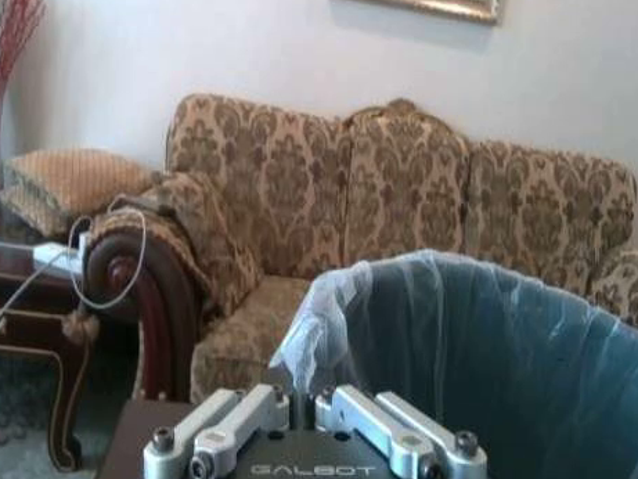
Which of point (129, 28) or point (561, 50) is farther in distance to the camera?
point (561, 50)

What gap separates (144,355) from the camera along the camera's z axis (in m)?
1.28

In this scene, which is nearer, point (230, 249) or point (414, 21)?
point (230, 249)

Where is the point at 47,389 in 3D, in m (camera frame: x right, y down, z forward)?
(-1.076, 0.447, 1.680)

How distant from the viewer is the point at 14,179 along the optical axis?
5.482 ft

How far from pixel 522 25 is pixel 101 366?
7.304 ft

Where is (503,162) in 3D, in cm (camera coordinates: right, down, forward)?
(80.3, -25.6, 205.5)

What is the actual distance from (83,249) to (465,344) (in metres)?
1.30

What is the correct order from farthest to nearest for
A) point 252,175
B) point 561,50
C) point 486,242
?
point 561,50 > point 486,242 > point 252,175

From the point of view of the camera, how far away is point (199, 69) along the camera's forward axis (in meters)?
2.06

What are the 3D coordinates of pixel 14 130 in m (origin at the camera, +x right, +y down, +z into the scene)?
(-1.440, -0.386, 1.974)

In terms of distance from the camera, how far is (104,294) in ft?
4.01

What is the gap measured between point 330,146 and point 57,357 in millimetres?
1198

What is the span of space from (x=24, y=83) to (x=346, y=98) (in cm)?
152.4

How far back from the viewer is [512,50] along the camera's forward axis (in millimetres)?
2279

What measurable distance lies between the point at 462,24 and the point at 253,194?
4.006 feet

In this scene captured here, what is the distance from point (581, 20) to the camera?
2.31 m

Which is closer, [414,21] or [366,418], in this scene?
[366,418]

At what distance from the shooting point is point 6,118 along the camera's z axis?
196.0cm

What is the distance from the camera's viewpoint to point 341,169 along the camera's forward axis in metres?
1.95

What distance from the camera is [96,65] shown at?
1987 mm

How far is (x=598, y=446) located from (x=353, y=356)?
0.472ft

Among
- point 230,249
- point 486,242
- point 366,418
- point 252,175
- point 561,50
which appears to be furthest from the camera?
point 561,50
